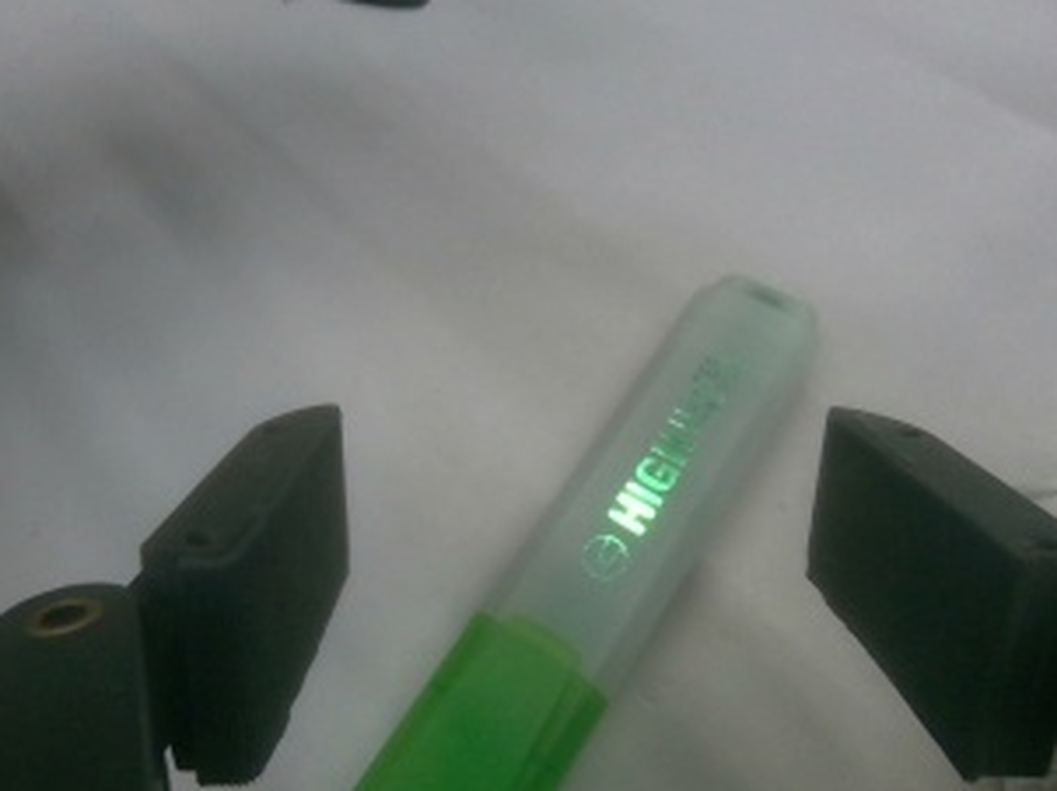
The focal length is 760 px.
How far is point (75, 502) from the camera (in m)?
0.145
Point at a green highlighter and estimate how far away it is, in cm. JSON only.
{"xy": [656, 544], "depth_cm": 11.8}
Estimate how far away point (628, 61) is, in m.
0.203
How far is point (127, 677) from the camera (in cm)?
5.6
